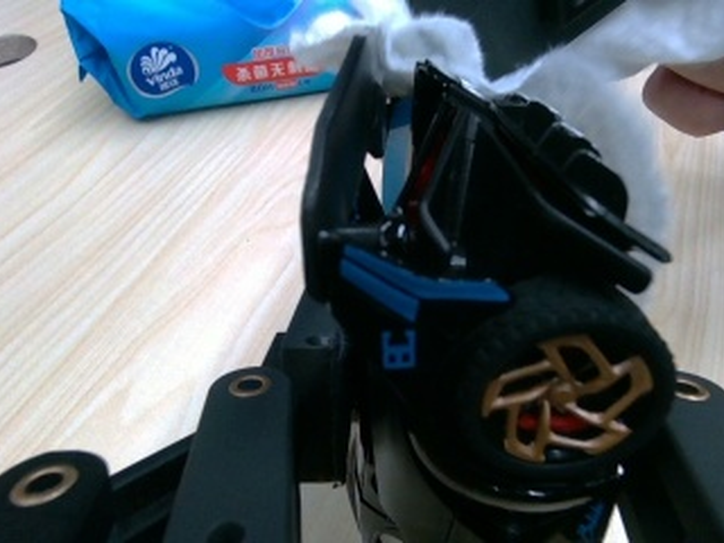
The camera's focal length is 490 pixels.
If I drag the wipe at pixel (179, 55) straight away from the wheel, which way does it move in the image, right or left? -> Left.
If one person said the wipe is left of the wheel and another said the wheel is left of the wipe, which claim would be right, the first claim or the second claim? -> The first claim.
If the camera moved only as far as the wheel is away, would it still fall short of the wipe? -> Yes.
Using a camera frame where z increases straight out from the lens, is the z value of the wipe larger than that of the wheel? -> Yes.
